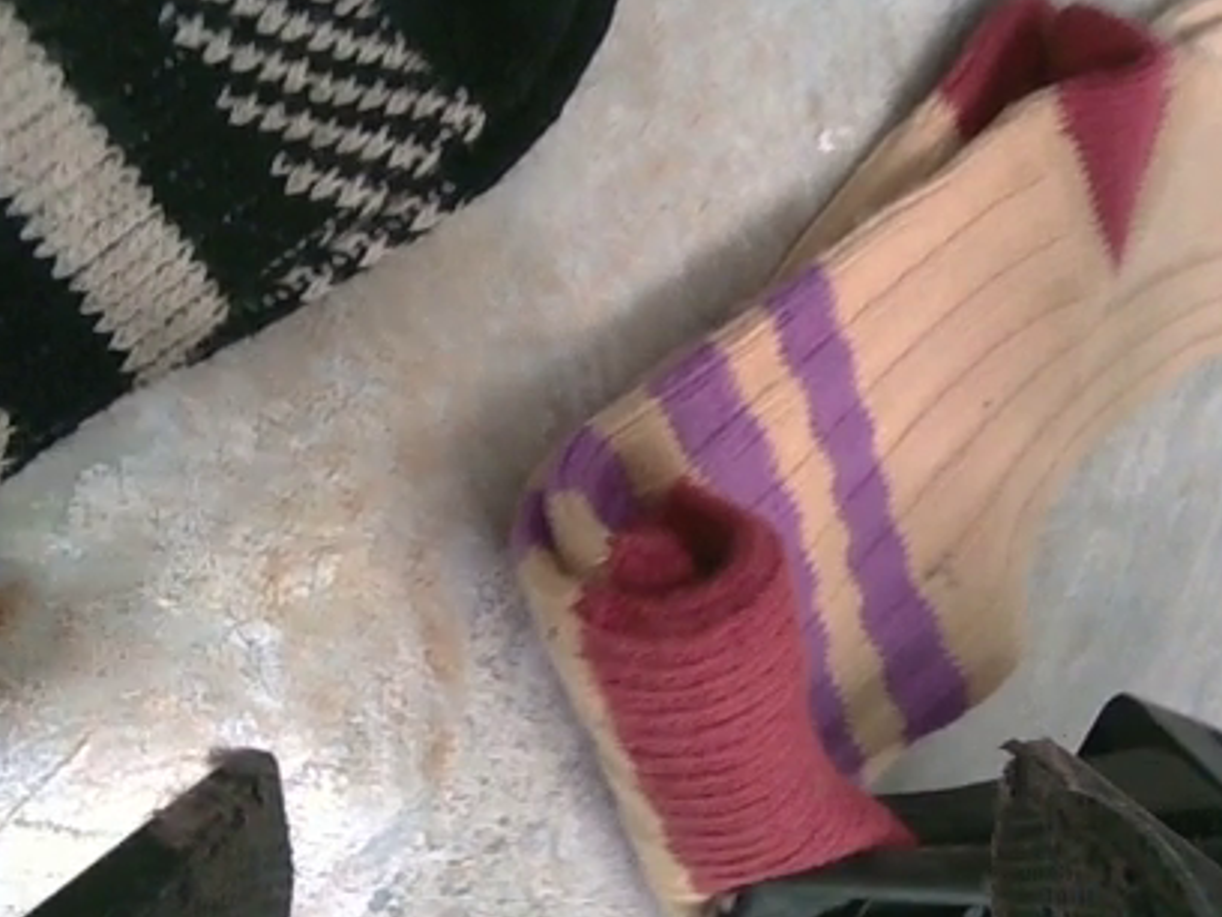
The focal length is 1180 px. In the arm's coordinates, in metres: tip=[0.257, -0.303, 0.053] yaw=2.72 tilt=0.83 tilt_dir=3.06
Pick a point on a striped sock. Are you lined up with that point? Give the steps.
Striped sock: at (1166, 208)
Going straight down, the gripper lands at: (332, 642)
Error right in the picture ≈ 0.176 m
Error up in the picture ≈ 0.038 m
Picture right, in the arm's axes = (cos(yaw), sin(yaw)) = (cos(2.72), sin(2.72)) = (-0.912, 0.409)
Picture up, in the arm's axes = (-sin(yaw), cos(yaw)) = (-0.409, -0.912)
Move = error right × picture right + error up × picture up = 0.176 × (-0.912, 0.409) + 0.038 × (-0.409, -0.912) = (-0.176, 0.037) m
Target = tip + move = (0.257, -0.303) + (-0.176, 0.037) = (0.081, -0.266) m
Distance to move = √((-0.176)² + 0.037²) = 0.180 m
Lined up (within 0.02 m)? 0.180 ≥ 0.02, so no
